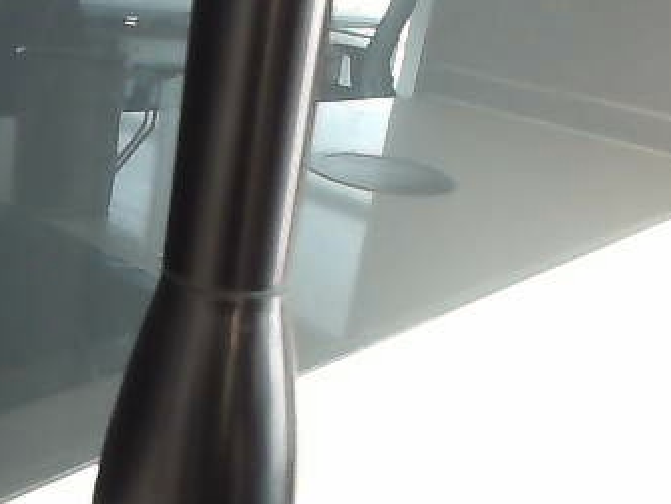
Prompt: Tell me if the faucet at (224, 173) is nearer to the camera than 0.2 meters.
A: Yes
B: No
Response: A

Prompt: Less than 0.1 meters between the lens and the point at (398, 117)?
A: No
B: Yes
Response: A

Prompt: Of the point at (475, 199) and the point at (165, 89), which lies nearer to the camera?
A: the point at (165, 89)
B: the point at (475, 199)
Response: A

